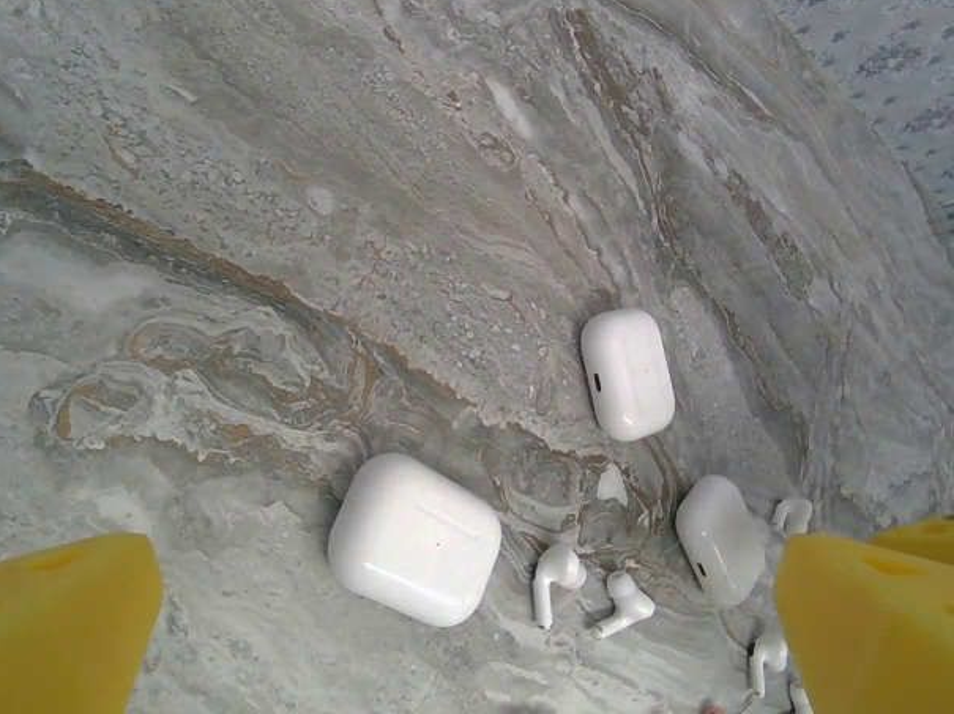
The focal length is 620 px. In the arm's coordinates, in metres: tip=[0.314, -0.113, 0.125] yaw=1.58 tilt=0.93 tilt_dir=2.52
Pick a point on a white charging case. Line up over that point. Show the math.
White charging case: at (415, 539)
Spot straight below the gripper: (225, 535)
Gap right in the image: about 0.052 m
Gap up in the image: about -0.001 m
Image right, in the arm's axes = (cos(yaw), sin(yaw)) = (cos(1.58), sin(1.58)) = (-0.009, 1.000)
Image up, in the arm's axes = (-sin(yaw), cos(yaw)) = (-1.000, -0.009)
Move = gap right * image right + gap up * image up = 0.052 * (-0.009, 1.000) + (-0.001) * (-1.000, -0.009) = (0.001, 0.052) m
Target = tip + move = (0.314, -0.113) + (0.001, 0.052) = (0.315, -0.061) m
Length of the move = sqrt(0.001^2 + 0.052^2) = 0.052 m
Already lined up (within 0.02 m)? 0.052 >= 0.02, so no
